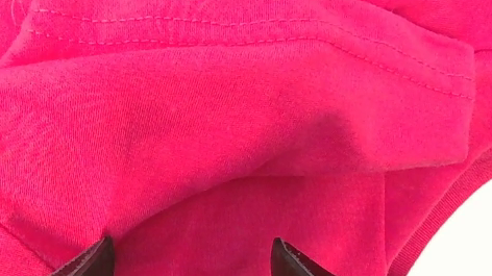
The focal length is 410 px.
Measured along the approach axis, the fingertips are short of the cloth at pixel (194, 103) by 30 mm.
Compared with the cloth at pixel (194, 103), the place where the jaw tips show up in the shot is lower.
